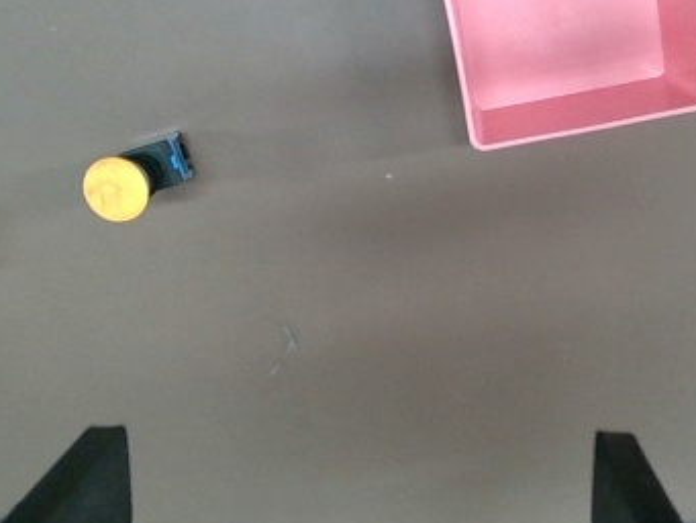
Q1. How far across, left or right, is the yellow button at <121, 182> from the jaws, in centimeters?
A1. left: 16.0 cm

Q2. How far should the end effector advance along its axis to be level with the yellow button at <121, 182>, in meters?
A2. 0.297 m

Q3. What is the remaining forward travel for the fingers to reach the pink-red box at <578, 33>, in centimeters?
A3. 36.0 cm

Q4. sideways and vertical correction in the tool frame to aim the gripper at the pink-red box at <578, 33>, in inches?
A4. right: 4.6 in and up: 4.1 in

